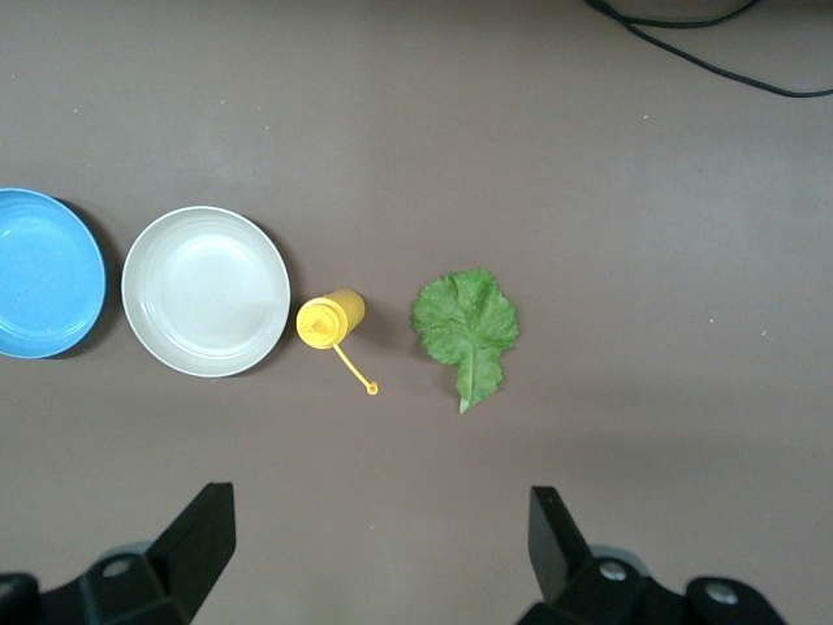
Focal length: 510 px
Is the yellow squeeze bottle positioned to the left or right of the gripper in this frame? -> left
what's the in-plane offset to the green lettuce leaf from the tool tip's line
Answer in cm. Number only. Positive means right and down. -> [6.6, -0.5]
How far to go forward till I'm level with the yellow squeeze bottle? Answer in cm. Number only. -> 29.2
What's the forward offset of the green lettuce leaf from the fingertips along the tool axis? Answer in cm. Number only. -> 42.5
